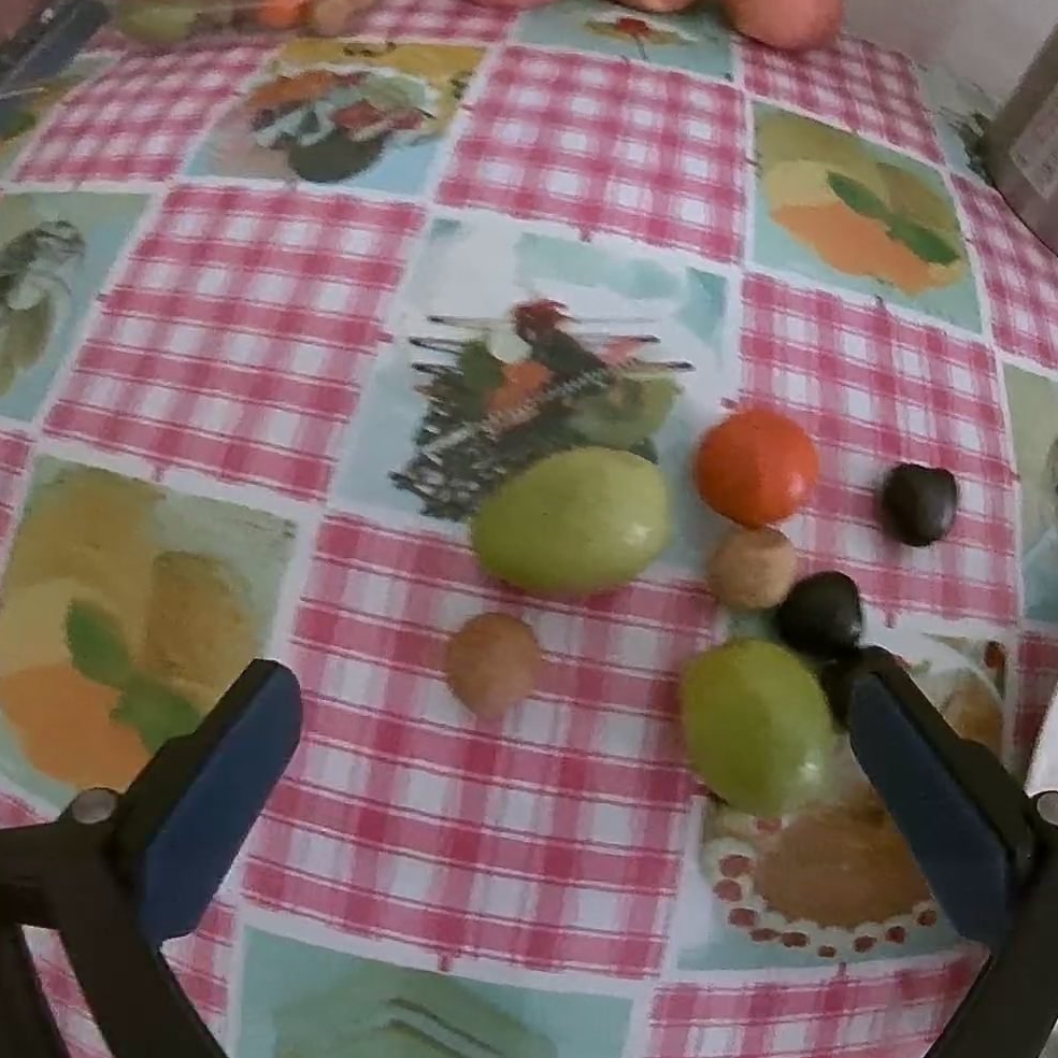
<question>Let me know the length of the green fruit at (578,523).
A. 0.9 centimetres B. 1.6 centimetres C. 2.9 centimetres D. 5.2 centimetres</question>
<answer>D.</answer>
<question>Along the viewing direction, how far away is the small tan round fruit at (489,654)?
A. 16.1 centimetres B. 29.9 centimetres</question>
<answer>A.</answer>
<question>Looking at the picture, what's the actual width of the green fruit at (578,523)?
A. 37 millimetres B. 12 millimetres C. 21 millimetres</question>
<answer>A.</answer>
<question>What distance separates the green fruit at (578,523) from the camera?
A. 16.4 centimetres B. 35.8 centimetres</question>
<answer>A.</answer>
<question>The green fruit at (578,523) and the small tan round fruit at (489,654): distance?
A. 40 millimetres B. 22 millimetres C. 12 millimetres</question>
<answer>A.</answer>
